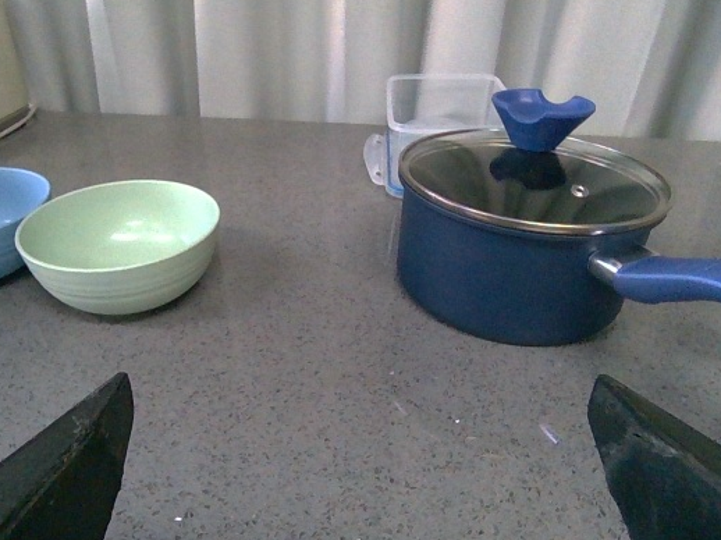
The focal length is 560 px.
To line up with the green bowl at 117,249, the gripper must shift left.
The approach-axis offset between the TCP and the green bowl at 117,249 is 12.2 inches.
